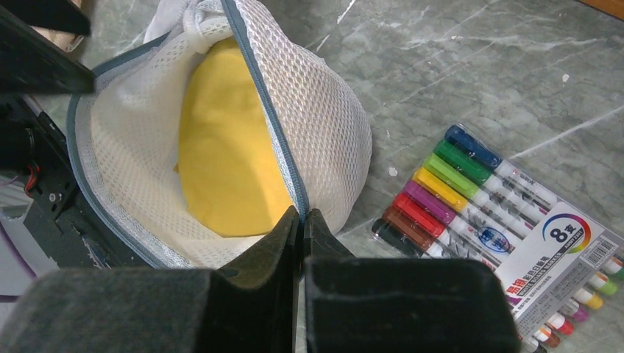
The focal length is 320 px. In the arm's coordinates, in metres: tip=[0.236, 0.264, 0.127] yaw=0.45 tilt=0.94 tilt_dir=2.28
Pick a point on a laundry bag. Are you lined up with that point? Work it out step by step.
Laundry bag: at (122, 119)
Going straight down, the gripper lands at: (361, 201)
Gap right in the picture ≈ -0.122 m
Gap up in the picture ≈ 0.055 m
Picture right, in the arm's axes = (cos(yaw), sin(yaw)) = (cos(0.45), sin(0.45)) = (0.900, 0.435)
Picture up, in the arm's axes = (-sin(yaw), cos(yaw)) = (-0.435, 0.900)
Move = gap right * picture right + gap up * picture up = -0.122 * (0.900, 0.435) + 0.055 * (-0.435, 0.900) = (-0.134, -0.004) m
Target = tip + move = (0.236, 0.264) + (-0.134, -0.004) = (0.102, 0.260) m
Length of the move = sqrt((-0.134)^2 + (-0.004)^2) = 0.134 m
Lined up (within 0.02 m)? 0.134 >= 0.02, so no
